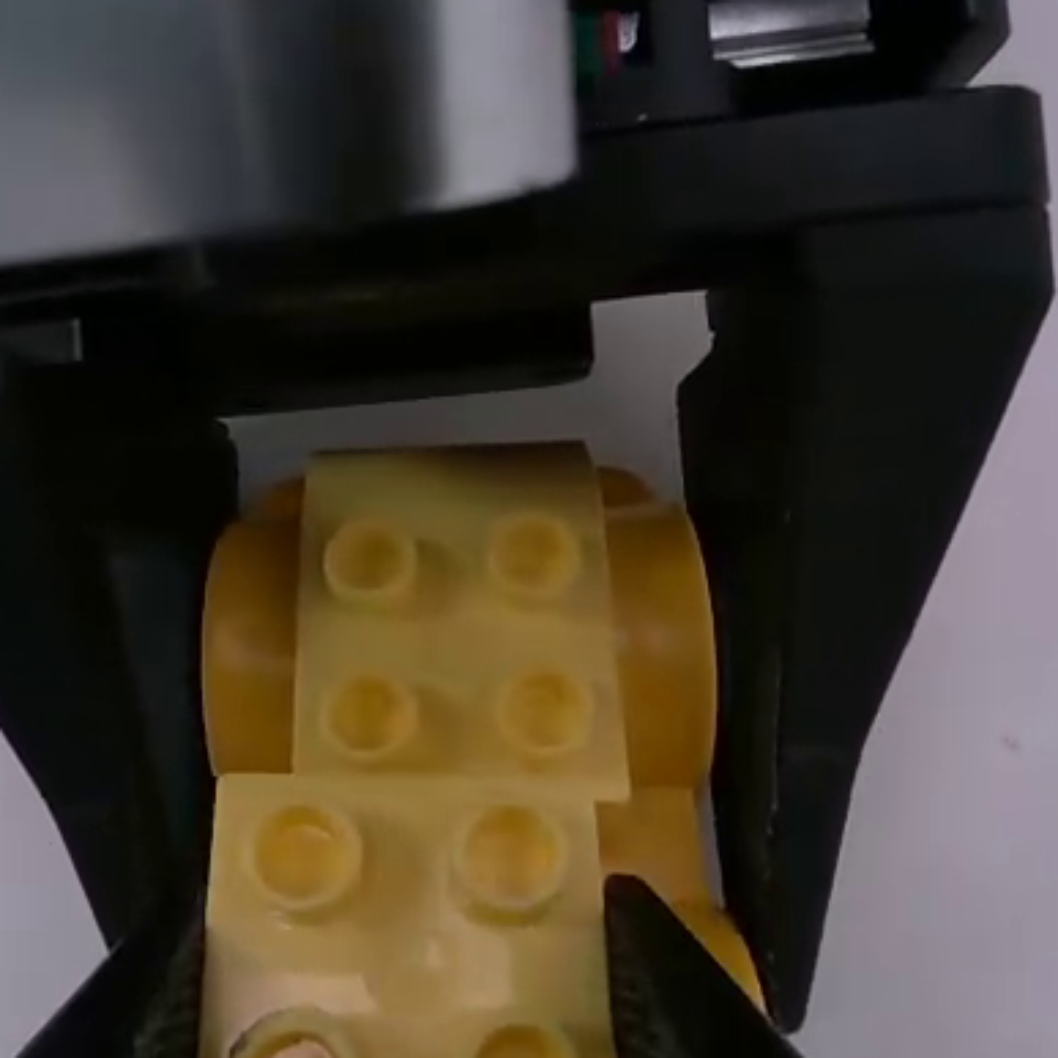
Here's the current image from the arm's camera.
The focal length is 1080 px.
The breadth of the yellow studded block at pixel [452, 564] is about 0.03 meters.
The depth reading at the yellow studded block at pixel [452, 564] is 0.11 meters.
